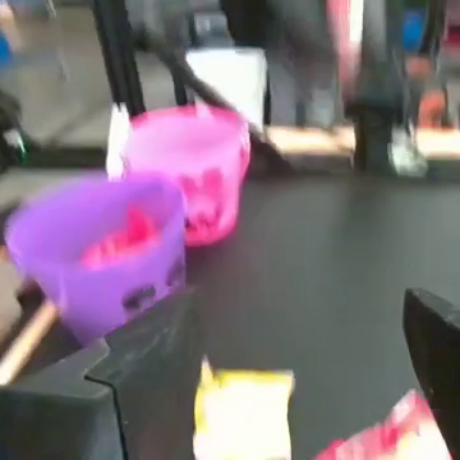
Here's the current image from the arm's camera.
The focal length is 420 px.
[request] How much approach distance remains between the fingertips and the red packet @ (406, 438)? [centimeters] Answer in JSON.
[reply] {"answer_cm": 12.7}
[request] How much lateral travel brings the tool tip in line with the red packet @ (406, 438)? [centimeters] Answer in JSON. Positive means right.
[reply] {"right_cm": 8.6}
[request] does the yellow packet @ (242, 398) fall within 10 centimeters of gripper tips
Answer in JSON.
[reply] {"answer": false}
